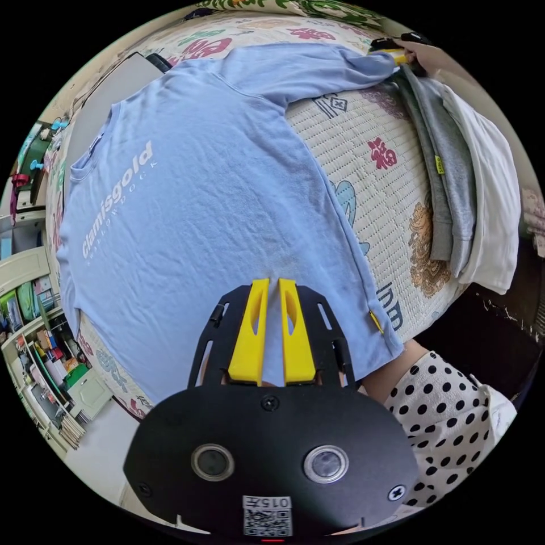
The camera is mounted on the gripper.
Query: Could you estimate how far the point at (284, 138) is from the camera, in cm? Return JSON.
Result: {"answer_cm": 16.6}
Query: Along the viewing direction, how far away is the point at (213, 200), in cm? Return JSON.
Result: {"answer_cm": 18.3}
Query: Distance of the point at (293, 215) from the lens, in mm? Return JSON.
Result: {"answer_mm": 189}
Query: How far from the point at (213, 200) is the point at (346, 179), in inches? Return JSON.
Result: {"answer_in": 7.2}
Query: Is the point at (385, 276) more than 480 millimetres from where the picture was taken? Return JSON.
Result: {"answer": false}
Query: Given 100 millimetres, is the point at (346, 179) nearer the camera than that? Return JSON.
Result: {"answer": false}
